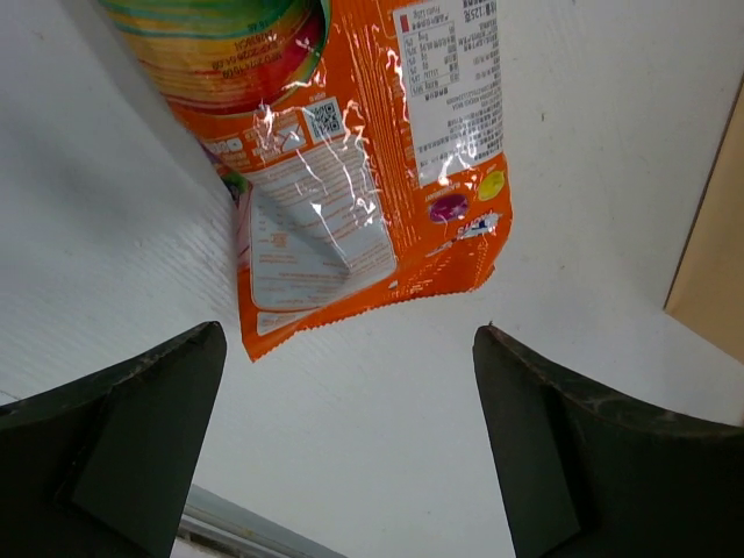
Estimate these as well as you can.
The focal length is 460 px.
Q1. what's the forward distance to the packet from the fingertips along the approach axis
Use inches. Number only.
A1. 2

